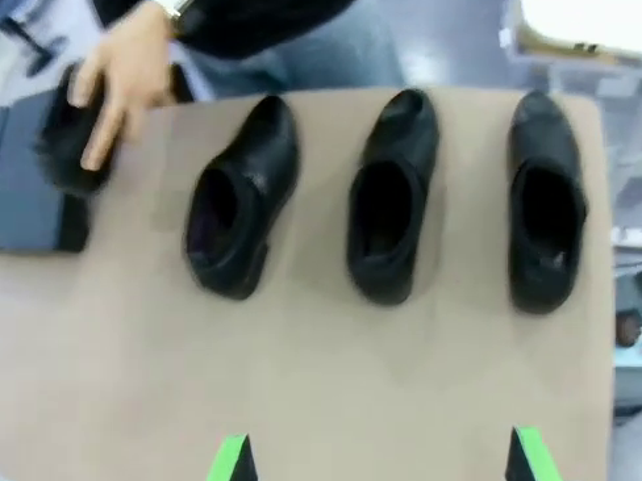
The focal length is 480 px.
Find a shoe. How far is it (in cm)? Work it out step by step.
Pixel: (390, 189)
Opposite edges: (351, 188), (425, 202)
Size in the image = sqrt((425 - 351)^2 + (202 - 188)^2) = 75 px
Actual size ≈ 7.3 cm
Depth = focal length * actual size / size in the image = 480 * 7.3 / 75 = 46.7 cm
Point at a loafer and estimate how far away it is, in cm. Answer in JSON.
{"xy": [547, 200], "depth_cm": 44.7}
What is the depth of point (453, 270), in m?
0.502
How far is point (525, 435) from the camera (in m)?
0.125
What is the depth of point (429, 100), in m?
0.541
